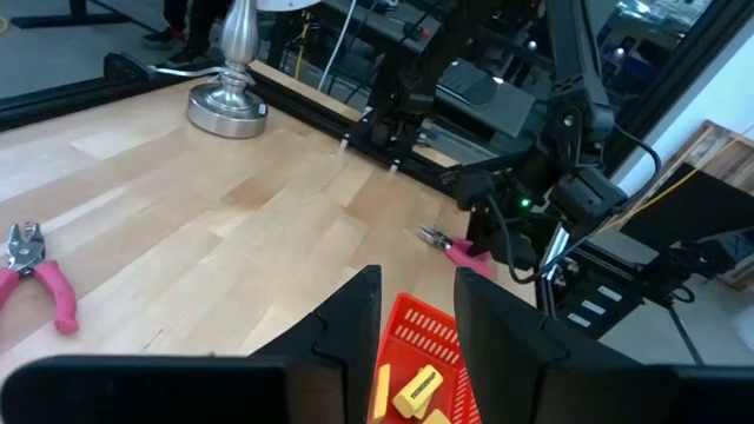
If the pink handle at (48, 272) were pushed a little toward the left edge of the frame, would it get farther from the centre? -> Yes.
Camera's-eye view: which sideways move, right or left, would risk hitting the pink handle? -> Left.
